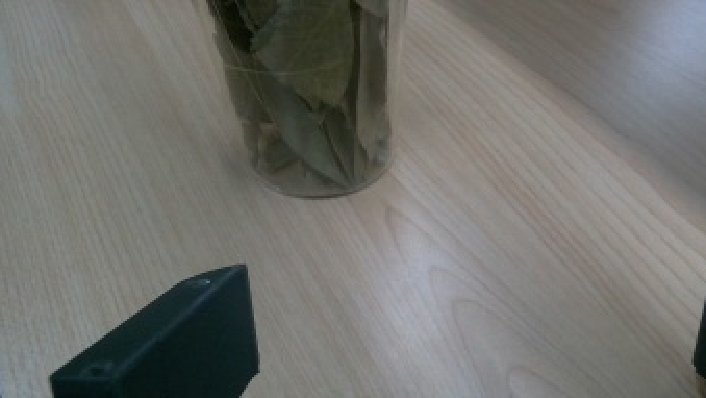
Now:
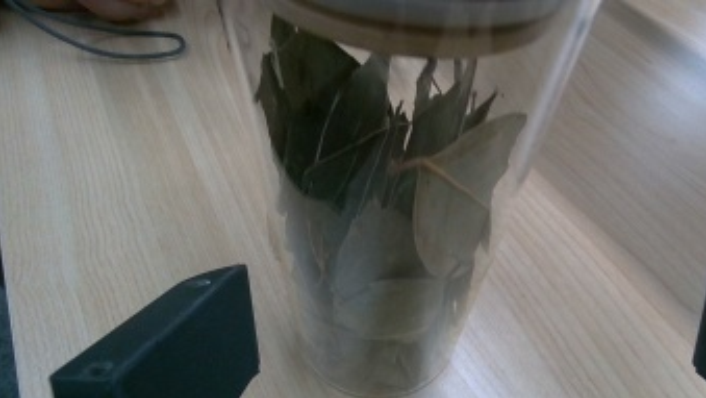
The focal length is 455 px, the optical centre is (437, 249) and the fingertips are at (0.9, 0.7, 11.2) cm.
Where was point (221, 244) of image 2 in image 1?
[164, 85]
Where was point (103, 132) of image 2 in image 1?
out of view
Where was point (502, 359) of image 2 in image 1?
[440, 170]
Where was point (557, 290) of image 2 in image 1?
[495, 120]
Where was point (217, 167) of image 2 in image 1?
[160, 27]
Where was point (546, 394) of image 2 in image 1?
[483, 196]
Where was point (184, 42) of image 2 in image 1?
out of view
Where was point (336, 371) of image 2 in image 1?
[276, 176]
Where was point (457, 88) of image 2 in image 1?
out of view
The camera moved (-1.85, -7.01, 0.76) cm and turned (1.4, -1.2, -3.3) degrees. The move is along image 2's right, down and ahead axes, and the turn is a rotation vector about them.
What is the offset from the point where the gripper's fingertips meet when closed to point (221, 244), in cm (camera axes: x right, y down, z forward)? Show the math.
Same point in image 1: (164, 85)
Lens distortion: small
With the camera's turn undone = (164, 85) rotated by (-1.4, 1.2, 3.3) degrees = (188, 85)
Parallax in y = 85 − 244 = -159 px
Pixels from centre = 85 − 249 = -164 px
Depth = (focal length × move down − pixels from centre × move ahead) ÷ parallax = (455 × (-7.01) − (-164) × 0.76) ÷ (-159) = (-3189.55 − (-124.64)) ÷ (-159) = -3064.91 ÷ (-159) = 19.3 cm
Right of the camera = (x − centre x) × depth ÷ focal length = (221 − 437) × 19.3 ÷ 455 = -9.2 cm
Down from the camera = (y − centre y) × depth ÷ focal length = (244 − 249) × 19.3 ÷ 455 = -0.2 cm
Offset = (right, down, depth) − fingertips = (-9.2, -0.2, 19.3) − (0.9, 0.7, 11.2) = (-10.1, -0.9, 8.1) cm
Would the fingertips close on that exact spot? no
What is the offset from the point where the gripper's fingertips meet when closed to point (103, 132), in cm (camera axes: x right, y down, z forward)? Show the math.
Same point in image 1: out of view, so can't triangulate
Estimated depth ≈ 21.7 cm
Right of the camera ≈ -16.1 cm
Down from the camera ≈ -5.7 cm
Offset = (right, down, depth) − fingertips = (-16.1, -5.7, 21.7) − (0.9, 0.7, 11.2) = (-17.0, -6.4, 10.5) cm
Would the fingertips close on that exact spot? no
